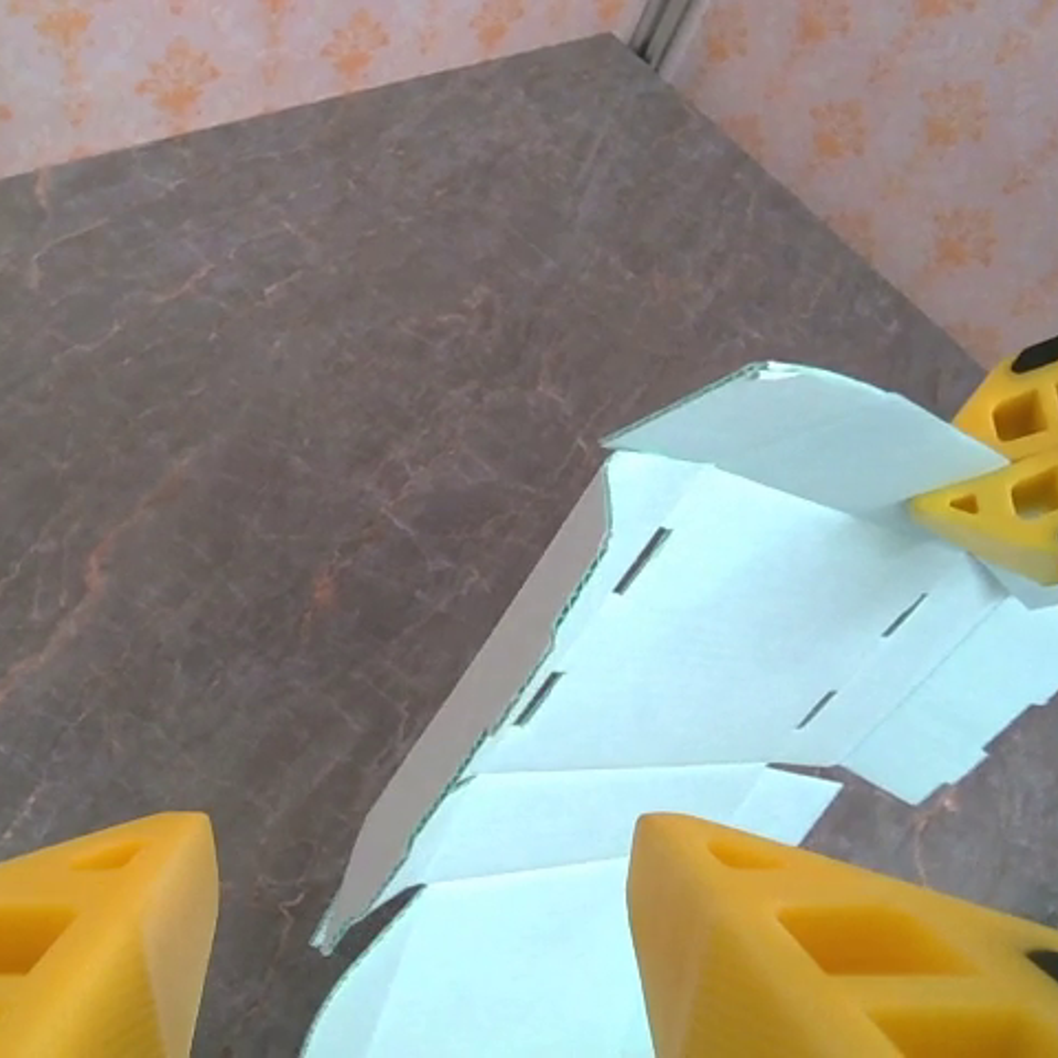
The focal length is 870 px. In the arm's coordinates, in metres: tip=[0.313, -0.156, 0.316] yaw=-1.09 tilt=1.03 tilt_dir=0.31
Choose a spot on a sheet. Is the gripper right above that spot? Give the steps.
Sheet: at (708, 662)
Where the gripper would land: (230, 1006)
Offset right in the image ≈ 0.110 m
Offset up in the image ≈ 0.075 m
Image right, in the arm's axes = (cos(yaw), sin(yaw)) = (cos(-1.09), sin(-1.09)) = (0.462, -0.887)
Image up, in the arm's axes = (-sin(yaw), cos(yaw)) = (0.887, 0.462)
Move = offset right × image right + offset up × image up = 0.110 × (0.462, -0.887) + 0.075 × (0.887, 0.462) = (0.117, -0.063) m
Goal = tip + move = (0.313, -0.156) + (0.117, -0.063) = (0.430, -0.219) m
Distance to move = √(0.117² + (-0.063)²) = 0.133 m
Lined up (within 0.02 m)? 0.133 ≥ 0.02, so no
